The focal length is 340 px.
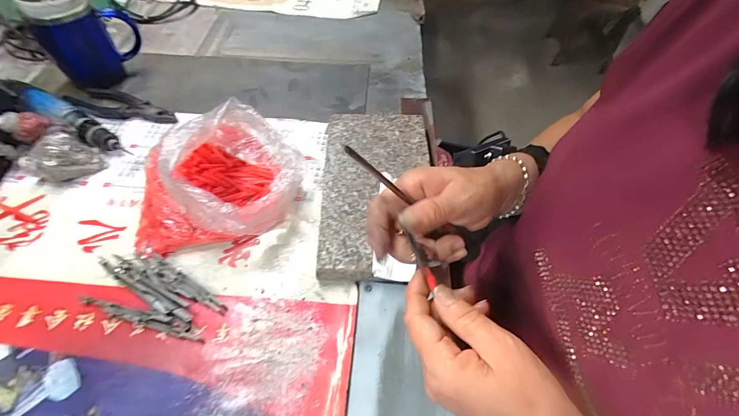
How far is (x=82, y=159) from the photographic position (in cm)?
42.4

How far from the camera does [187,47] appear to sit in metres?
0.607

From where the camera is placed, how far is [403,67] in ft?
1.962

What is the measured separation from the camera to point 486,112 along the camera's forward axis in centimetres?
193.9

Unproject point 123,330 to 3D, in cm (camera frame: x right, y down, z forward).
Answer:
(-23.6, 11.8, 32.5)

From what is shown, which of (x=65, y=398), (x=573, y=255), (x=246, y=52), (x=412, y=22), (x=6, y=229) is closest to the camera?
(x=573, y=255)

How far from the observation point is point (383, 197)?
256mm

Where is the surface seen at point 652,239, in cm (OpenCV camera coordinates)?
(16.5, 1.9, 19.8)

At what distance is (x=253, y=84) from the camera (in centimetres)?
55.6

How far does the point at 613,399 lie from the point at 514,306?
177mm

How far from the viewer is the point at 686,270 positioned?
18.0 cm

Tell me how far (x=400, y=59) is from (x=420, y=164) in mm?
277

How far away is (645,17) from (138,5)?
6.850 ft

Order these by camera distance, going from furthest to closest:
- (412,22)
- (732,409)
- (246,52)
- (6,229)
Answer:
(412,22) → (246,52) → (6,229) → (732,409)

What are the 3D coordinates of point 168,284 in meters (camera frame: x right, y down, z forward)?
(-0.205, 0.078, 0.345)

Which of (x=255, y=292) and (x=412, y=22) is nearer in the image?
(x=255, y=292)

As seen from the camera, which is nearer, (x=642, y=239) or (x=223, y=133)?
(x=642, y=239)

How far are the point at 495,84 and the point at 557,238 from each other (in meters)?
1.804

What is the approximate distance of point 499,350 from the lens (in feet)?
0.669

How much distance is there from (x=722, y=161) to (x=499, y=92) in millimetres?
1879

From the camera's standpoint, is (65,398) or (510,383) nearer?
(510,383)

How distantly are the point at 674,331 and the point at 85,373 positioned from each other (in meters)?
0.437

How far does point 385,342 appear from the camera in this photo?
0.316 m
